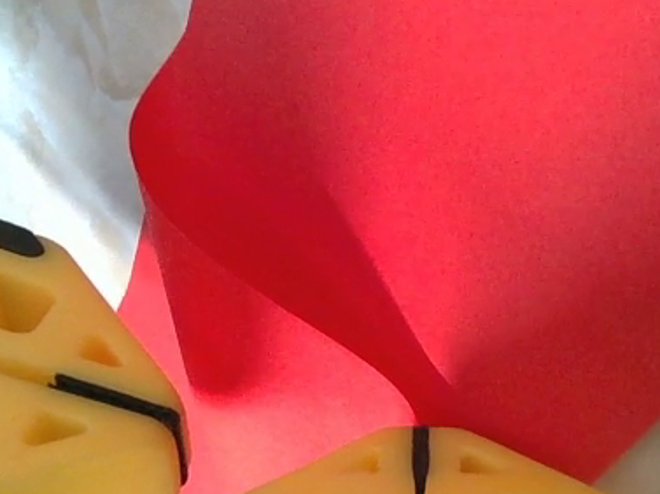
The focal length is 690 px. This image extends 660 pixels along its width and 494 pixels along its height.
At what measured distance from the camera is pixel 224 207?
13.1cm

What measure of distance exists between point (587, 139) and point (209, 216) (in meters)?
0.08

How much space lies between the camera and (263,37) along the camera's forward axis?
11.1 cm

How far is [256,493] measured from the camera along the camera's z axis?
0.251ft

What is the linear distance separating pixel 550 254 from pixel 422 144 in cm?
2.3

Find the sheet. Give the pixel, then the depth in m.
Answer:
[559, 76], 0.075 m

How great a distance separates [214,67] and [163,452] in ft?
0.21

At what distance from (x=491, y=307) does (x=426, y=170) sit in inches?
0.80

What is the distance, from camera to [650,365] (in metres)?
0.08

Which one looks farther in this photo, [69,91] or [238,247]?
[69,91]

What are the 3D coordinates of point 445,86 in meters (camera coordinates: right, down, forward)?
(0.015, -0.021, 0.087)

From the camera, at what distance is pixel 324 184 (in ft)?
0.36

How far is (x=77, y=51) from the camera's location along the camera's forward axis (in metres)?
0.16

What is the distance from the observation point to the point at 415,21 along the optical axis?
8.8 centimetres

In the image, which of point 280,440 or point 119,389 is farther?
point 280,440

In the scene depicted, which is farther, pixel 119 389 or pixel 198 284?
pixel 198 284

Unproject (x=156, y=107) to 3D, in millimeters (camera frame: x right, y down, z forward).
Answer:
(-33, -27, 138)

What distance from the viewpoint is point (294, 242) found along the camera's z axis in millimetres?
118
